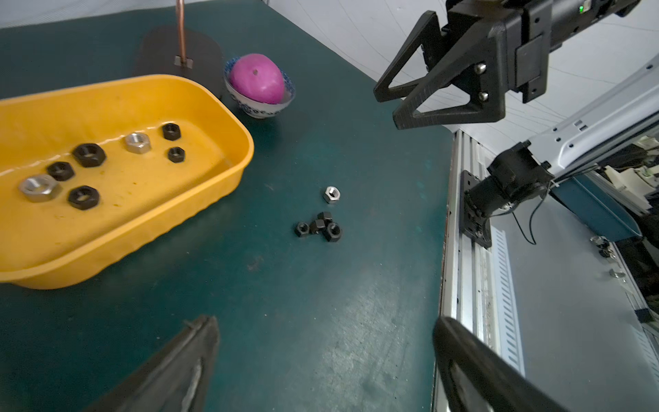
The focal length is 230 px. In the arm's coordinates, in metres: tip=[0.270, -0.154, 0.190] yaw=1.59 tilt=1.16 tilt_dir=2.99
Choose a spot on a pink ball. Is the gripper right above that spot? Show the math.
Pink ball: at (255, 76)
Spot straight below the gripper: (260, 364)
Offset right in the image ≈ -0.077 m
Offset up in the image ≈ 0.324 m
Image right, in the arm's axes = (cos(yaw), sin(yaw)) = (cos(1.59), sin(1.59)) = (-0.019, 1.000)
Image up, in the arm's axes = (-sin(yaw), cos(yaw)) = (-1.000, -0.019)
Move = offset right · image right + offset up · image up = -0.077 · (-0.019, 1.000) + 0.324 · (-1.000, -0.019) = (-0.323, -0.083) m
New position = tip + move = (0.270, -0.154) + (-0.323, -0.083) = (-0.053, -0.237) m
Length of the move = √((-0.323)² + (-0.083)²) = 0.333 m
Lined up (within 0.02 m)? 0.333 ≥ 0.02, so no
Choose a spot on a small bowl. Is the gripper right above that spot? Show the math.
Small bowl: at (262, 110)
Spot straight below the gripper: (260, 364)
Offset right in the image ≈ -0.058 m
Offset up in the image ≈ 0.309 m
Image right, in the arm's axes = (cos(yaw), sin(yaw)) = (cos(1.59), sin(1.59)) = (-0.019, 1.000)
Image up, in the arm's axes = (-sin(yaw), cos(yaw)) = (-1.000, -0.019)
Move = offset right · image right + offset up · image up = -0.058 · (-0.019, 1.000) + 0.309 · (-1.000, -0.019) = (-0.308, -0.064) m
New position = tip + move = (0.270, -0.154) + (-0.308, -0.064) = (-0.038, -0.218) m
Length of the move = √((-0.308)² + (-0.064)²) = 0.315 m
Lined up (within 0.02 m)? 0.315 ≥ 0.02, so no
